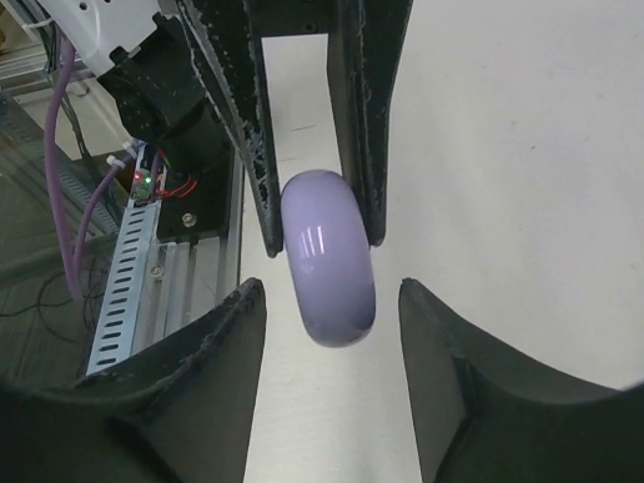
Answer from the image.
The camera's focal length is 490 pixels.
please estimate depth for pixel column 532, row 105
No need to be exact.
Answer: 18 in
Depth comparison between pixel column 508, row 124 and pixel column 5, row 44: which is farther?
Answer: pixel column 5, row 44
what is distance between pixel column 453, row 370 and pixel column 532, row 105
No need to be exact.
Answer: 17 in
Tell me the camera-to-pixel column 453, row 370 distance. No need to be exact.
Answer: 3 in
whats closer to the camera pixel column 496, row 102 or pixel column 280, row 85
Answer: pixel column 496, row 102
